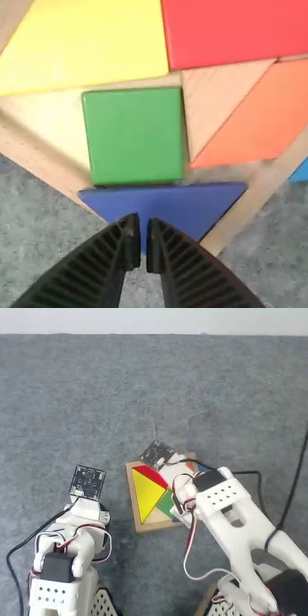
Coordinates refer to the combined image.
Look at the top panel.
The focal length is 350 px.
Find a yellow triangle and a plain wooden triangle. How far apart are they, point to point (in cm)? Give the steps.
Yellow triangle: pixel (86, 39), depth ≈ 12.0 cm
Plain wooden triangle: pixel (217, 101), depth ≈ 12.9 cm
Gap across the image ≈ 5.0 cm
Depth gap = 12.9 - 12.0 = 0.9 cm
Straight-line distance = √(gap across the image² + depth gap²) = √(5.0² + 0.9²) = 5.1 cm
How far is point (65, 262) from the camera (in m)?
0.10
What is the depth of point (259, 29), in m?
0.12
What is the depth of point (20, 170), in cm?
14.1
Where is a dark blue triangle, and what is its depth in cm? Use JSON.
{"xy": [178, 205], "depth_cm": 13.8}
